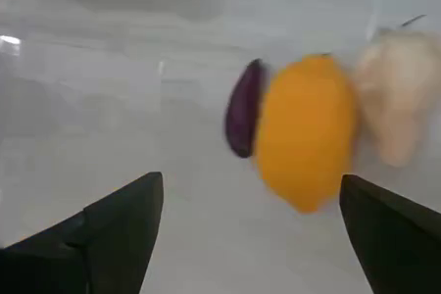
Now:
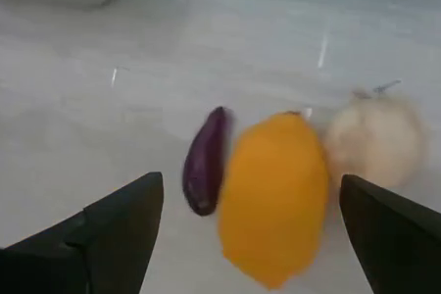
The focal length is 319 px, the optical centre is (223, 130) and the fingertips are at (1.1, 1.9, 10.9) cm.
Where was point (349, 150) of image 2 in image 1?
[374, 80]
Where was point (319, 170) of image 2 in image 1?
[347, 100]
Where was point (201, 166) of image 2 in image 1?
[241, 113]
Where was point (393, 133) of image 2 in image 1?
[414, 61]
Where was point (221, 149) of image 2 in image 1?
[259, 96]
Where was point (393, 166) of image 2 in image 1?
[414, 89]
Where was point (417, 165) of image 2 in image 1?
[439, 88]
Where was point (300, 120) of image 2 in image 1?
[328, 60]
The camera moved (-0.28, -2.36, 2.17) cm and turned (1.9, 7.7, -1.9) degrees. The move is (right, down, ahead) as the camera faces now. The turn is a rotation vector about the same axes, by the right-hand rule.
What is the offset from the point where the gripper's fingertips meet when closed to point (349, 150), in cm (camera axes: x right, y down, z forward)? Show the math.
In image 1: (374, 80)
Lens distortion: small
With the camera's turn undone = (374, 80) rotated by (-1.9, -7.7, 1.9) degrees = (325, 97)
Shift in y = 97 - 150 = -53 px
Pixels from centre = 97 - 130 = -33 px
Depth = (focal length · move down - pixels from centre · move ahead) / shift = (319 · (-2.36) - (-33) · 2.17) / (-53) = (-752.84 - (-71.61)) / (-53) = -681.23 / (-53) = 12.9 cm
Right of the camera = (x - centre x) · depth / focal length = (349 - 223) · 12.9 / 319 = 5.1 cm
Down from the camera = (y - centre y) · depth / focal length = (150 - 130) · 12.9 / 319 = 0.8 cm
From the fingertips = (right, down, depth) - fingertips = (5.1, 0.8, 12.9) - (1.1, 1.9, 10.9) = (4.0, -1.1, 2.0) cm
Would the fingertips close on that exact spot? no
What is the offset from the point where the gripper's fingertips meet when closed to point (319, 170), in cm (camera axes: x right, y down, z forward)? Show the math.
In image 1: (347, 100)
Lens distortion: small
With the camera's turn undone = (347, 100) rotated by (-1.9, -7.7, 1.9) degrees = (300, 115)
Shift in y = 115 - 170 = -55 px
Pixels from centre = 115 - 130 = -15 px
Depth = (focal length · move down - pixels from centre · move ahead) / shift = (319 · (-2.36) - (-15) · 2.17) / (-55) = (-752.84 - (-32.55)) / (-55) = -720.29 / (-55) = 13.1 cm
Right of the camera = (x - centre x) · depth / focal length = (319 - 223) · 13.1 / 319 = 3.9 cm
Down from the camera = (y - centre y) · depth / focal length = (170 - 130) · 13.1 / 319 = 1.6 cm
From the fingertips = (right, down, depth) - fingertips = (3.9, 1.6, 13.1) - (1.1, 1.9, 10.9) = (2.8, -0.3, 2.2) cm
Would the fingertips close on that exact spot? no
